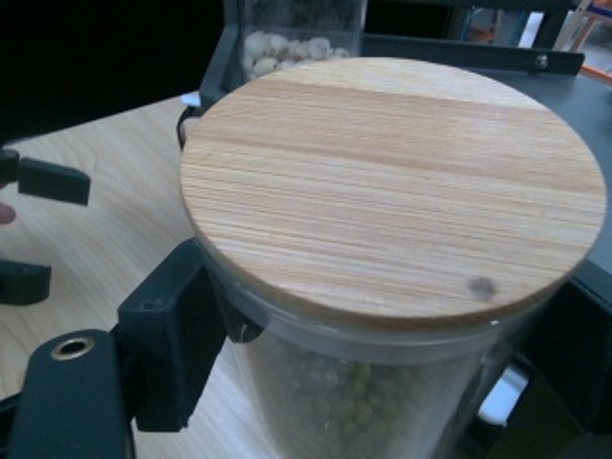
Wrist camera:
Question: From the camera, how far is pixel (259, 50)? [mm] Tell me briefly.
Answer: Depth: 190 mm.

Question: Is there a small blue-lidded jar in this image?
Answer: No

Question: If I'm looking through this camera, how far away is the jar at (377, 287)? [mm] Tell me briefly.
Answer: Close to 53 mm.

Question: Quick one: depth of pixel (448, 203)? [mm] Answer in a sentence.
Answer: I'd say 63 mm.

